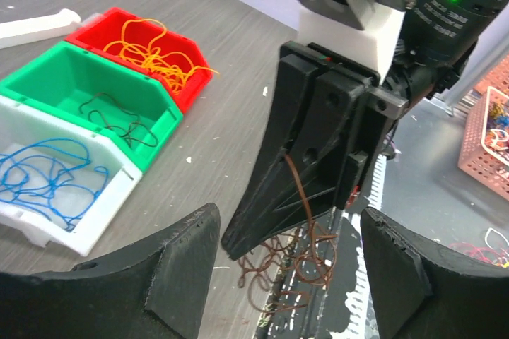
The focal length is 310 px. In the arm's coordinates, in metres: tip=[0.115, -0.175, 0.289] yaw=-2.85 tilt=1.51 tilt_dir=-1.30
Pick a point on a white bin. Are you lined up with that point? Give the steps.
White bin: at (25, 126)
Spot straight below the gripper: (213, 318)
Gap right in the picture ≈ -0.256 m
Gap up in the picture ≈ 0.182 m
Picture right, in the arm's axes = (cos(yaw), sin(yaw)) = (cos(-2.85), sin(-2.85)) = (-0.958, -0.287)
Picture up, in the arm's axes = (-sin(yaw), cos(yaw)) = (0.287, -0.958)
Move = gap right · picture right + gap up · picture up = -0.256 · (-0.958, -0.287) + 0.182 · (0.287, -0.958) = (0.297, -0.101) m
Target = tip + move = (0.115, -0.175) + (0.297, -0.101) = (0.412, -0.276) m
Length of the move = √(0.297² + (-0.101)²) = 0.314 m
Lined up (within 0.02 m)? 0.314 ≥ 0.02, so no
